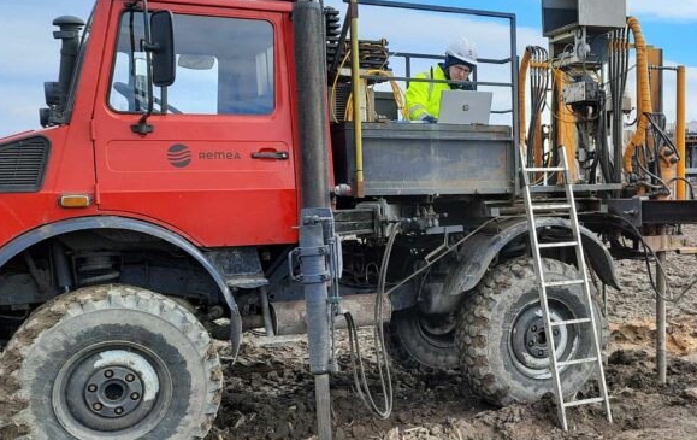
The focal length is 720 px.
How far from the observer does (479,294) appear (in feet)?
17.3

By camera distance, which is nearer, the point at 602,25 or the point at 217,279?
the point at 217,279

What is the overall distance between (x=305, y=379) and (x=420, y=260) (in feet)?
5.49

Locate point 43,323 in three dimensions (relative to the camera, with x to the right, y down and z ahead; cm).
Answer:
(-171, 58, 405)

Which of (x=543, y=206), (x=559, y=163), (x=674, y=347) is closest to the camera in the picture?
(x=543, y=206)

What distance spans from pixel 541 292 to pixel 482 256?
476mm

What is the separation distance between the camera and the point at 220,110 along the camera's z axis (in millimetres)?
4550

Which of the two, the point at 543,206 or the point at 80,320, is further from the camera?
the point at 543,206

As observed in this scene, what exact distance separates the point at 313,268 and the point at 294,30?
55.9 inches

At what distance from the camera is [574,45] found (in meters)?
5.97

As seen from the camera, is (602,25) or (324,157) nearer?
(324,157)

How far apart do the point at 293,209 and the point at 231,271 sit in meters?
0.57

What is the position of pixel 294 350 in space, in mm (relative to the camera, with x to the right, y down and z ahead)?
(-556, 1335, 7402)

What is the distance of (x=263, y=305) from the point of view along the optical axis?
4.80 m

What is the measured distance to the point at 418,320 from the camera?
6.22 metres

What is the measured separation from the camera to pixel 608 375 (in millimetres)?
6231

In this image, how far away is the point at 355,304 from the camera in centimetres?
505

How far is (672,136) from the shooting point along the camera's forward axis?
260 inches

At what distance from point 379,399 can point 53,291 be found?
2.68 m

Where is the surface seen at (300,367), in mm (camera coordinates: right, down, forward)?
(-452, 1378, 6765)

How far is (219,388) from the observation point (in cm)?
436

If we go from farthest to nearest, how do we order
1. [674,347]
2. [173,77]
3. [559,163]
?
[674,347], [559,163], [173,77]

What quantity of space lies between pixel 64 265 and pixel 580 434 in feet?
11.6
